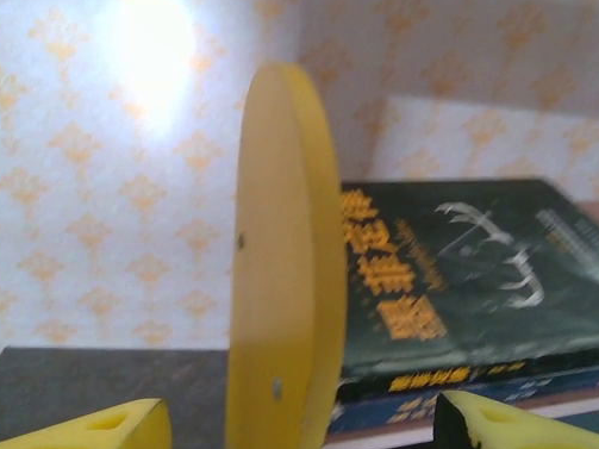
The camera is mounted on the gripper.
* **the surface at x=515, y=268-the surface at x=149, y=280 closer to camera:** the surface at x=515, y=268
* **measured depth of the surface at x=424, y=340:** 21cm
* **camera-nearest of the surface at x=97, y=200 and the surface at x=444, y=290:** the surface at x=444, y=290
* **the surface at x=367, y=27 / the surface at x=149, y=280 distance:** 45cm
